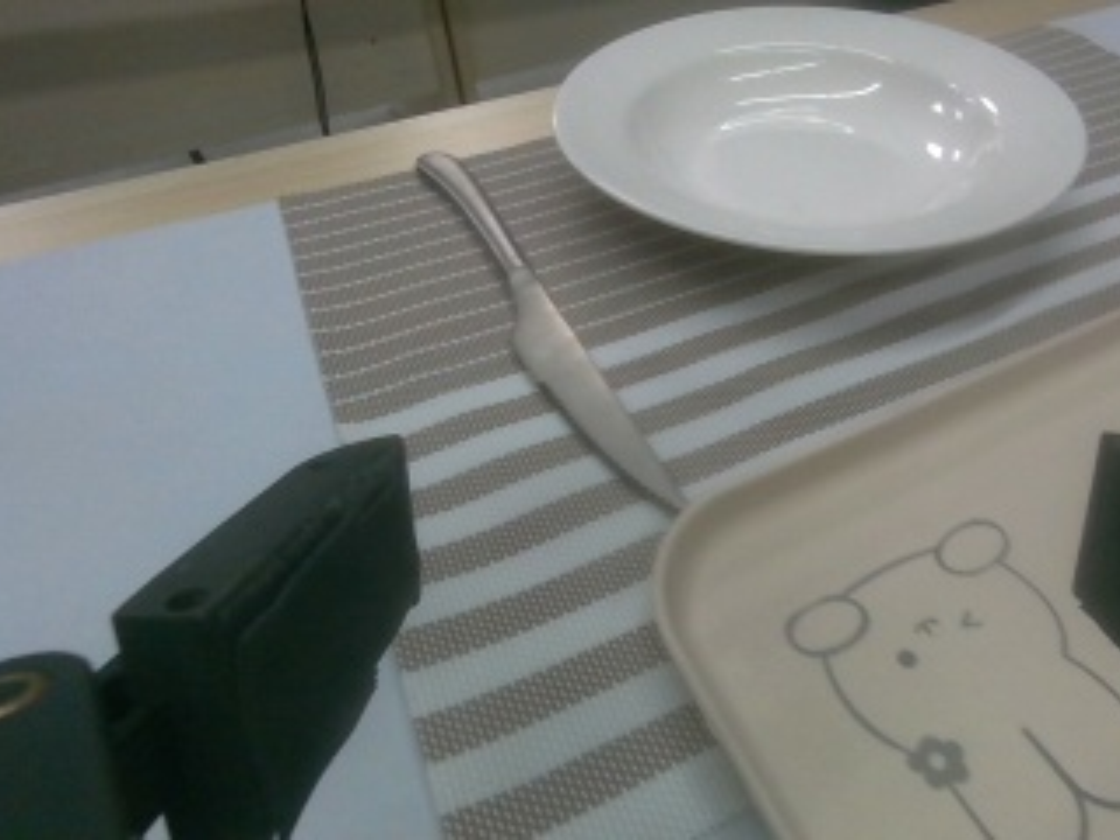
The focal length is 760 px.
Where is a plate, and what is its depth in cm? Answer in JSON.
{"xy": [824, 120], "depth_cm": 35.6}
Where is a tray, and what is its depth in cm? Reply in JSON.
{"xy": [981, 509], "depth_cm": 20.9}
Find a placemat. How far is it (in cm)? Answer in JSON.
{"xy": [509, 579], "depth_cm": 19.7}
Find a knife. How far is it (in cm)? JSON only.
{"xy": [568, 369], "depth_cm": 24.6}
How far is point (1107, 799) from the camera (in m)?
0.159
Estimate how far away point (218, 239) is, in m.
0.304
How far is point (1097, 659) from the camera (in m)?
0.180
